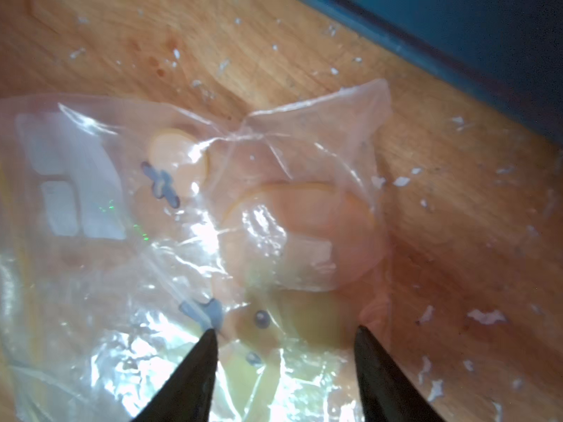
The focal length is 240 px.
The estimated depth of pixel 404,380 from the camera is seven centimetres.
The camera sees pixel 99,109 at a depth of eleven centimetres.
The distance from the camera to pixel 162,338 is thirteen centimetres.
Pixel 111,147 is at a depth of twelve centimetres.
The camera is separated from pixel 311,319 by ten centimetres.
